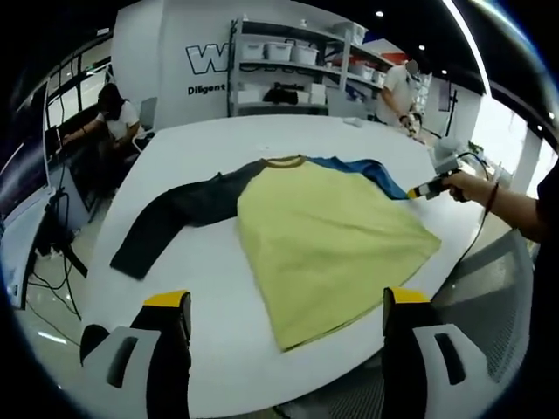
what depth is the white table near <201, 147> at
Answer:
About 57.9cm
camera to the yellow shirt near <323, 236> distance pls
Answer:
About 29.3cm
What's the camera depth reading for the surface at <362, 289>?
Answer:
About 21.9cm
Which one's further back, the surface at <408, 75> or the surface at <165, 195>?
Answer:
The surface at <408, 75>
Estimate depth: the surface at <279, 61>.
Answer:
About 162.0cm
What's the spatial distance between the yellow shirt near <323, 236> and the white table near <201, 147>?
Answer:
About 52.2cm
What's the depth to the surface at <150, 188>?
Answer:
About 37.1cm
